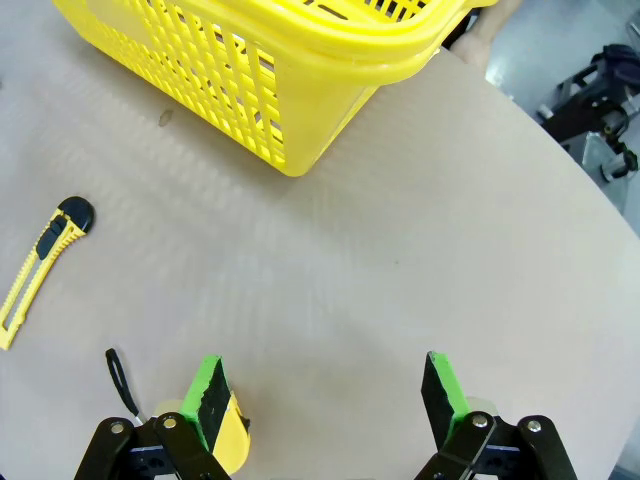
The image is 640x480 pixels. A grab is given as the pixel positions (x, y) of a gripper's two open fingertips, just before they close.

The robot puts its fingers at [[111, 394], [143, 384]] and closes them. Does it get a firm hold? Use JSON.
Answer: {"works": true}

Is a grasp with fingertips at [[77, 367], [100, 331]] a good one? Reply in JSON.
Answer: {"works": false, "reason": "misses"}

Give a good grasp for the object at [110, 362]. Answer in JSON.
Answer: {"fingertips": [[107, 388], [142, 379]]}

